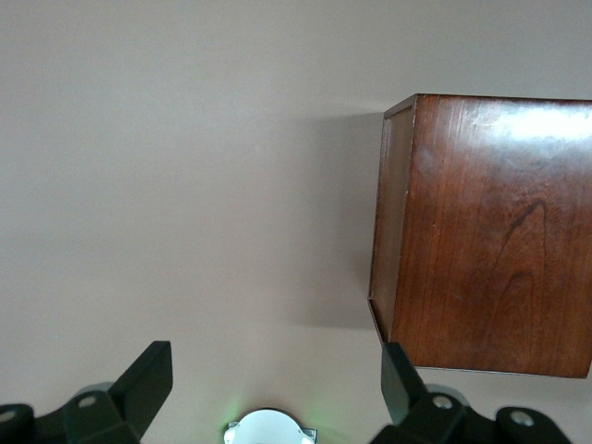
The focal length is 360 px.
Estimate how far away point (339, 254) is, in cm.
66.4
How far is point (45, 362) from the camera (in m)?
0.743
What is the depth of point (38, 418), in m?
0.107
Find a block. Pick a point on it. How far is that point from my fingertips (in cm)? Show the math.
Where the fingertips would meet: at (276, 361), depth ≈ 16.4 cm
Block: at (482, 277), depth ≈ 44.0 cm
Forward = object depth − fingertip depth = 44.0 − 16.4 = 27.6 cm
Right of the fingertips ≈ 23.7 cm
Down from the fingertips ≈ 0.1 cm
Straight-line distance = √(forward² + right² + down²) = √(27.6² + 23.7² + 0.1²) = 36.4 cm
